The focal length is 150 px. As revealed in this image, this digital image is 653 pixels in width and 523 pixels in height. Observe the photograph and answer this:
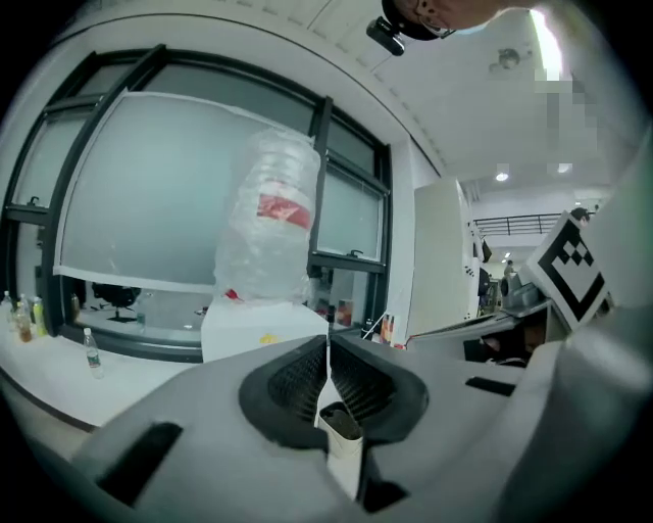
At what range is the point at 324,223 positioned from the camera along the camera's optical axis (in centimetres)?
114.6

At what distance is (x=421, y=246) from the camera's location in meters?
1.24

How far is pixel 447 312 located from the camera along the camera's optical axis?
39.46 inches

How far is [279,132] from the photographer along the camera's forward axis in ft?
1.05

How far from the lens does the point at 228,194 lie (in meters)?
0.34

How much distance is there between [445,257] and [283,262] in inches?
50.06

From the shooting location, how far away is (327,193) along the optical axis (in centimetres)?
115.7

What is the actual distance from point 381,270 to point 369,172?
3.752ft

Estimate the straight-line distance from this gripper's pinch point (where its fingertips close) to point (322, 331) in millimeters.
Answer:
293

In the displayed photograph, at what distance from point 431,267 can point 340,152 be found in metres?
1.38

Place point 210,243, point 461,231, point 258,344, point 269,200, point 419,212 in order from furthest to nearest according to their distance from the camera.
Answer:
point 419,212, point 461,231, point 210,243, point 269,200, point 258,344

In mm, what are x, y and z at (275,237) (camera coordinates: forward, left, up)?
(344, 117, 56)

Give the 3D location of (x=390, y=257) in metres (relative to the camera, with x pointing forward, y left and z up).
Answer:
(1.477, -0.633, 0.037)

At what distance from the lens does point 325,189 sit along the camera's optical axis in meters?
1.15

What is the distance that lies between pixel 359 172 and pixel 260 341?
1411mm

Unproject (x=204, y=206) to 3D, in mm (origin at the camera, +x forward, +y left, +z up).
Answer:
(694, 674, 302)

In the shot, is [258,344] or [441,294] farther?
[441,294]

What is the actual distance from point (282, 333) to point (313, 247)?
746mm

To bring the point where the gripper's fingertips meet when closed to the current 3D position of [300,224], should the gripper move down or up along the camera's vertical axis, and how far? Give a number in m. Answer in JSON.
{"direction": "up", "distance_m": 0.150}

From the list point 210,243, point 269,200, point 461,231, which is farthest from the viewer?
point 461,231

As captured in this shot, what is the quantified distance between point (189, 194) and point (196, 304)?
62.8cm

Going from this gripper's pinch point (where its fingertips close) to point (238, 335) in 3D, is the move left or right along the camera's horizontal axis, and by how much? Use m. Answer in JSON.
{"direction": "left", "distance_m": 0.184}

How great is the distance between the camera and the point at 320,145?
3.353 feet

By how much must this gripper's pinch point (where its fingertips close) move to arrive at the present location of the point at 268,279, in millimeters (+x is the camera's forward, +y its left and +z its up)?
(246, 147, 11)

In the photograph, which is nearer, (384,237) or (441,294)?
(441,294)

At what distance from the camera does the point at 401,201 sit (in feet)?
4.70

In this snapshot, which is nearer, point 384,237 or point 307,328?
point 307,328
